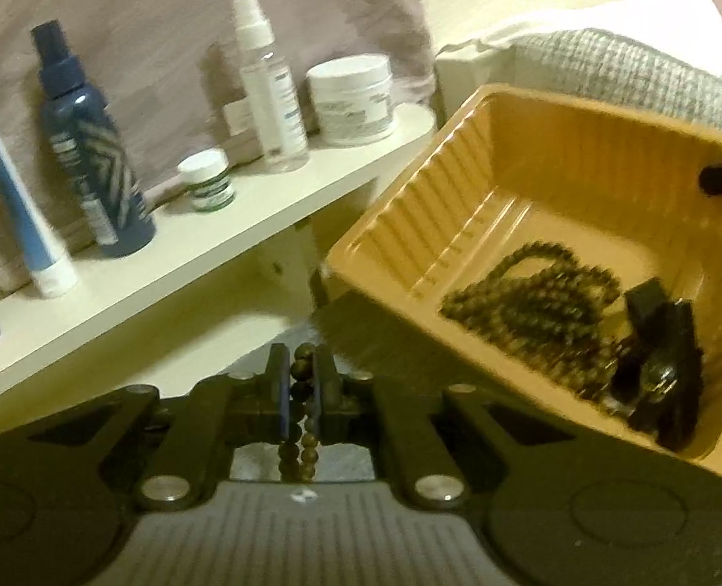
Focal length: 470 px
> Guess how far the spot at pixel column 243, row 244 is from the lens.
approximately 27 centimetres
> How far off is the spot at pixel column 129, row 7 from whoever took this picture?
approximately 22 centimetres
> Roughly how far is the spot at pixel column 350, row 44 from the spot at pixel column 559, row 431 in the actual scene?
approximately 36 centimetres
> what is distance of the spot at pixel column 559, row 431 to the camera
approximately 8 centimetres
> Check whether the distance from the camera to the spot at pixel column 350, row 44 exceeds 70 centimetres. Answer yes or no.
no
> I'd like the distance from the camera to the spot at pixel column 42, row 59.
approximately 19 centimetres
